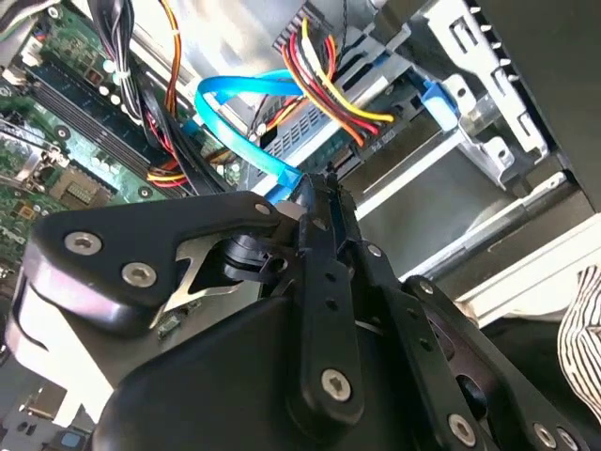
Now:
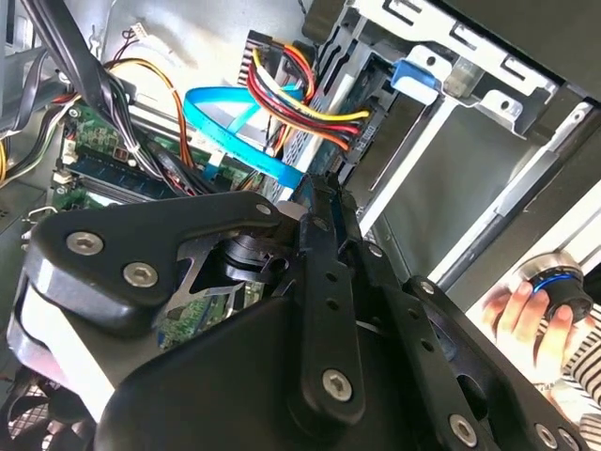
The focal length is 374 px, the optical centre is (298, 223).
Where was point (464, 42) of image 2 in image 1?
[498, 86]
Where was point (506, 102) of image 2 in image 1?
[503, 152]
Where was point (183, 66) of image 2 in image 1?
[192, 12]
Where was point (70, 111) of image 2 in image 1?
[50, 9]
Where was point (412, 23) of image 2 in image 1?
[466, 52]
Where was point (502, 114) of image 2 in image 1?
[497, 161]
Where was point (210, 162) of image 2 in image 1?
[194, 119]
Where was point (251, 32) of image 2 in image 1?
[307, 3]
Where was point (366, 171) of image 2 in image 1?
[364, 173]
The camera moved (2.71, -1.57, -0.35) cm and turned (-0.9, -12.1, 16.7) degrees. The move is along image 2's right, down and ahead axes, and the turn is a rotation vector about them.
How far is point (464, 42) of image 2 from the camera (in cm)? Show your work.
Match in image 1: (498, 86)
Lens distortion: small
Without the rotation = (498, 86) rotated by (0.9, 12.1, -16.7) degrees = (555, -12)
Shift in x = 555 - 464 = 91 px
Pixels from centre = 555 - 298 = 257 px
Depth = (focal length * move right - pixels from centre * move ahead) / shift = (374 * 2.71 - 257 * (-0.35)) / 91 = (1013.54 - (-89.95)) / 91 = 1103.49 / 91 = 12.1 cm
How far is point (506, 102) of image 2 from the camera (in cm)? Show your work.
Match in image 1: (503, 152)
Lens distortion: small
Without the rotation = (503, 152) rotated by (0.9, 12.1, -16.7) degrees = (584, 58)
Shift in x = 584 - 506 = 78 px
Pixels from centre = 584 - 298 = 286 px
Depth = (focal length * move right - pixels from centre * move ahead) / shift = (374 * 2.71 - 286 * (-0.35)) / 78 = (1013.54 - (-100.1)) / 78 = 1113.64 / 78 = 14.3 cm
